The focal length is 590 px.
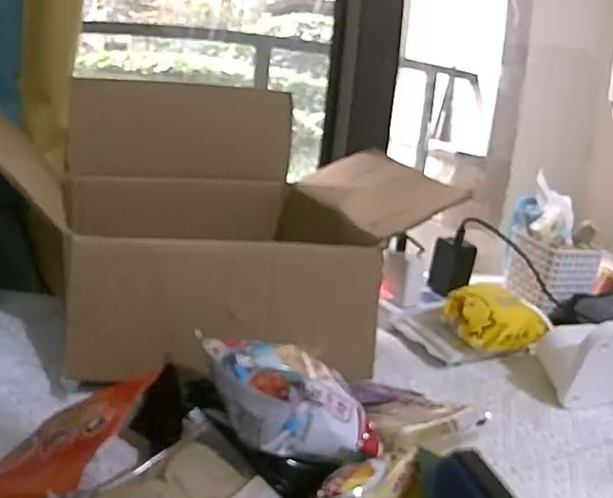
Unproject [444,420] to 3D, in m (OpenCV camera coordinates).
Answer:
(0.093, 0.108, 0.361)

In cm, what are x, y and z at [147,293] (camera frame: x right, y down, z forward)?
(-11.6, 3.2, 41.5)

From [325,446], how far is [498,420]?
9.69 inches

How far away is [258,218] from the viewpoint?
0.705 metres

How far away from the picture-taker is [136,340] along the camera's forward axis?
16.19 inches

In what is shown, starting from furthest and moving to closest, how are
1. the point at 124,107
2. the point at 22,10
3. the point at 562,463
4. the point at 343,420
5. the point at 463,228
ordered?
1. the point at 463,228
2. the point at 124,107
3. the point at 22,10
4. the point at 562,463
5. the point at 343,420

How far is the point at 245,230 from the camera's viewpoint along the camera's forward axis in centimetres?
70.2

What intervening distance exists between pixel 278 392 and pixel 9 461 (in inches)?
6.52

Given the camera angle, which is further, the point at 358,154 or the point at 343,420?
the point at 358,154

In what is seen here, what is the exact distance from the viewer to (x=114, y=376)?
0.405 meters

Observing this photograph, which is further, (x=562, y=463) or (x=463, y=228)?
(x=463, y=228)

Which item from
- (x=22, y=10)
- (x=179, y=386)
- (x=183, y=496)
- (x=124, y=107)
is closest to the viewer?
(x=183, y=496)

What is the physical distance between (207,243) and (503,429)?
0.303 meters

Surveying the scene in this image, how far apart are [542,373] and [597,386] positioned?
8.3 centimetres

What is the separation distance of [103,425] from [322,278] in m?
0.226

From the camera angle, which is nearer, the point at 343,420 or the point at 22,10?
the point at 343,420

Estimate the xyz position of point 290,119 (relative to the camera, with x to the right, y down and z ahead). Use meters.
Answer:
(-0.016, -0.157, 0.696)

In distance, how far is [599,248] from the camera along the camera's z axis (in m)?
0.686

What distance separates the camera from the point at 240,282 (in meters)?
0.445

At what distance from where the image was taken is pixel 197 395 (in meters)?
0.368

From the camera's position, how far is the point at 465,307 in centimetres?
57.8

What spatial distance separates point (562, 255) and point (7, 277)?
0.635 metres

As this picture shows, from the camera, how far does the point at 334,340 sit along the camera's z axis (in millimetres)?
482
